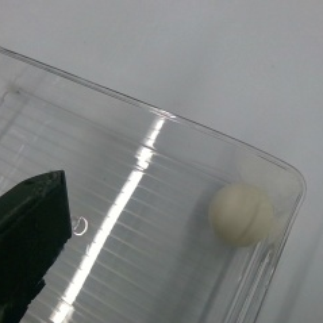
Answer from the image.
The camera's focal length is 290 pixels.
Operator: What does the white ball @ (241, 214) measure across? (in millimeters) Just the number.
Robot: 38
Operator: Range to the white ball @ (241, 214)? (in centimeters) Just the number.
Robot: 17.1
